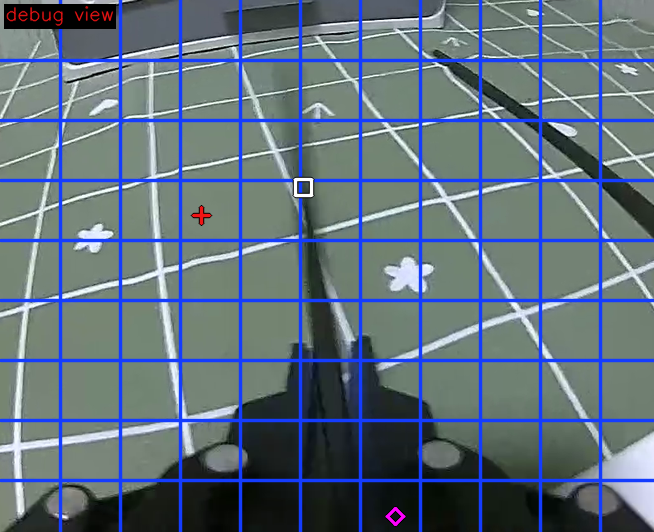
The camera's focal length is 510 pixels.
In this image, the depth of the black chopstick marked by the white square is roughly 17.8 centimetres.
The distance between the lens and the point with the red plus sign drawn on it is 17.0 centimetres.
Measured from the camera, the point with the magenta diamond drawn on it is 7.1 centimetres away.
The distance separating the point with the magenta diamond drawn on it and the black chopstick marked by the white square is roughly 12.7 centimetres.
